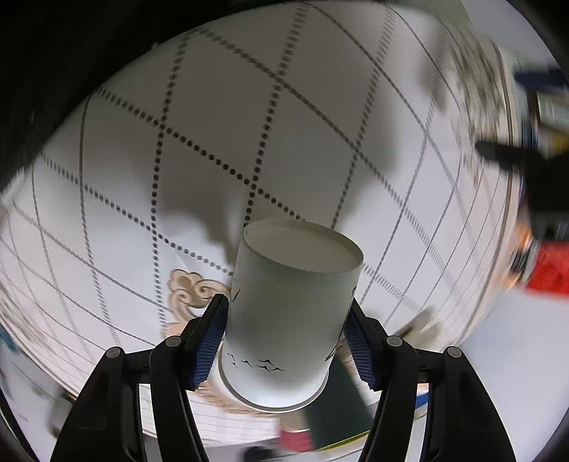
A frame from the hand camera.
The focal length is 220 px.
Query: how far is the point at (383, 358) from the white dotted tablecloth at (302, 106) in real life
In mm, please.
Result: 134
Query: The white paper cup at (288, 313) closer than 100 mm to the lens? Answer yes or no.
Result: yes
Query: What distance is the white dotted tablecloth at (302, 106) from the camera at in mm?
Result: 112
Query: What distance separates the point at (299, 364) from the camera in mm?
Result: 84
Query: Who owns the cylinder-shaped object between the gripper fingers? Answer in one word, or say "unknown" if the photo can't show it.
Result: Unknown
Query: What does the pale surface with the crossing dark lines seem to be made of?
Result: It seems to be made of fabric.
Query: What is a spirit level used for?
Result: It is used to check whether a surface is perfectly horizontal or vertical.
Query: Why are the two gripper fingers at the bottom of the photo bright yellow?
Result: They aren't yellow; the gripper fingers are black.
